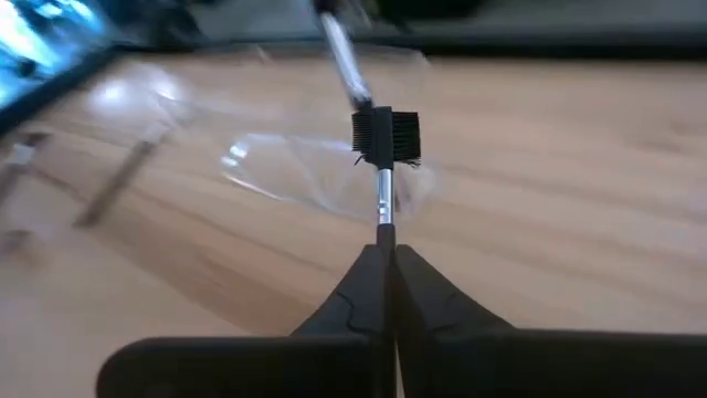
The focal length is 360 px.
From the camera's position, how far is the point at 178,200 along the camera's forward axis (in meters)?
0.298

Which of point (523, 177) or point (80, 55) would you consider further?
point (80, 55)

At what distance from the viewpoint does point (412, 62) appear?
1.123 ft

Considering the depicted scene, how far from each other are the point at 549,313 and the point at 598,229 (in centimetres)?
5.7

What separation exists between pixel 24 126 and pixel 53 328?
41.4cm

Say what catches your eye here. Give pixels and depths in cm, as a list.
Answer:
- thin brush (384, 144): 13.2 cm

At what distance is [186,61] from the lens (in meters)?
0.505

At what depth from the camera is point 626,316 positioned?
158 millimetres

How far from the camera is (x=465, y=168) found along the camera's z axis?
9.43 inches

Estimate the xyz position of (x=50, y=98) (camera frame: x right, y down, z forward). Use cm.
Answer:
(-45.0, -15.5, 53.4)

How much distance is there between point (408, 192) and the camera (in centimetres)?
23.9

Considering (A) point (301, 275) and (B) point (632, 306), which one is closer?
(B) point (632, 306)

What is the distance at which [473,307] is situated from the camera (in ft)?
0.227

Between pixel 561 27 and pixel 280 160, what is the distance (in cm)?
25.7

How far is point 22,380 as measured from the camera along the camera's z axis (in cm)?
22.0

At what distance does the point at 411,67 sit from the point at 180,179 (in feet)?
0.766

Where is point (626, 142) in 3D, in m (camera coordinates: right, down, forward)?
(0.170, -0.037, 0.220)

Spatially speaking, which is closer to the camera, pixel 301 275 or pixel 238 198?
pixel 301 275
